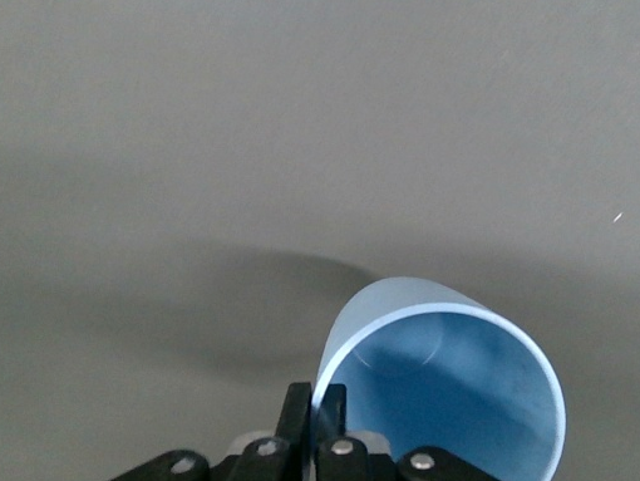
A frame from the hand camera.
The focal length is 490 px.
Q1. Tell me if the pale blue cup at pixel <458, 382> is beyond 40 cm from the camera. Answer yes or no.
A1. No.

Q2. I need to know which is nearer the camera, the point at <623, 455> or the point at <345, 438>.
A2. The point at <345, 438>.

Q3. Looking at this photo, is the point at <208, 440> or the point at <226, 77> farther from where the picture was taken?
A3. The point at <208, 440>.

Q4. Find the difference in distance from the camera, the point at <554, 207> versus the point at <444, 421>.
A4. 7.3 cm.

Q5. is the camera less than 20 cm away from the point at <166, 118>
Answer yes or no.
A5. No.

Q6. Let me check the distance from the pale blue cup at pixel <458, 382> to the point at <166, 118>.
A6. 18.9 cm.

